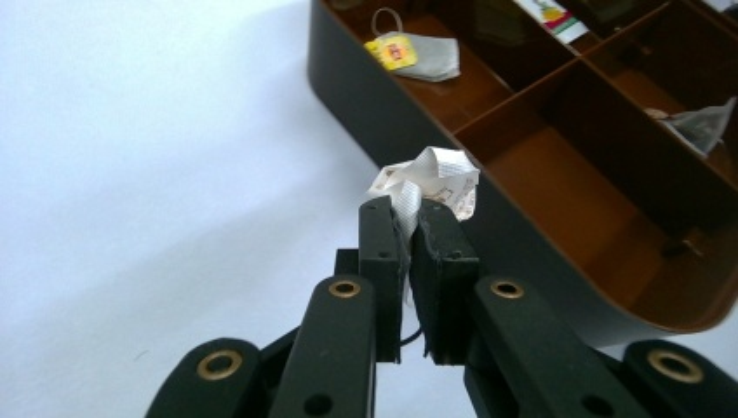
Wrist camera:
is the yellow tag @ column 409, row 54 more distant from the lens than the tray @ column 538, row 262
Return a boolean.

True

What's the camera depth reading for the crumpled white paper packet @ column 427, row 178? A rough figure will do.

104 mm.

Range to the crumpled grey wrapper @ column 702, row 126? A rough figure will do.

250 mm.

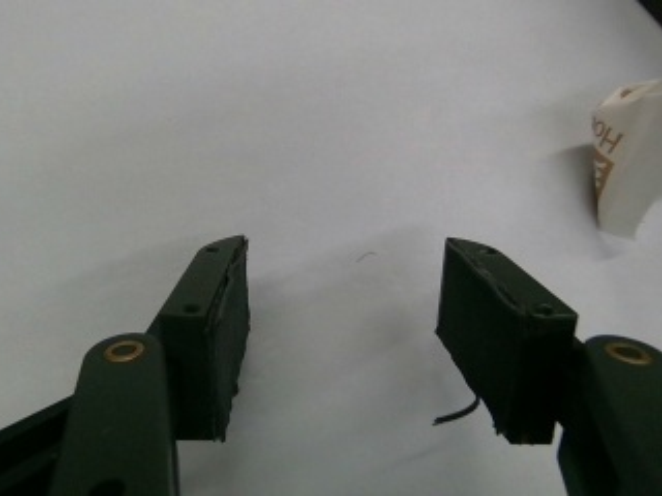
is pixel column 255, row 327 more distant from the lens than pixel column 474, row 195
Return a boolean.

False

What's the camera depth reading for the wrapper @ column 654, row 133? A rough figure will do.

117 mm.

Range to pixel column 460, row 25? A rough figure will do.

161 mm.

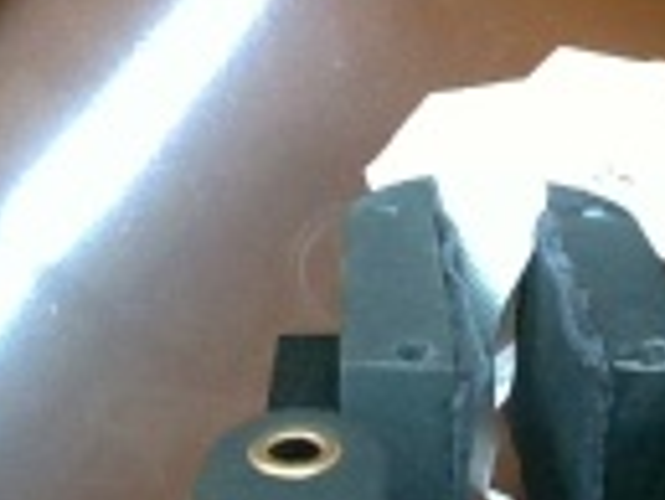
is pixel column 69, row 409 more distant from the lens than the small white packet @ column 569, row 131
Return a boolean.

True

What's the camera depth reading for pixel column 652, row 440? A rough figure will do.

74 mm.

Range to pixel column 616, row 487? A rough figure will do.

75 mm.

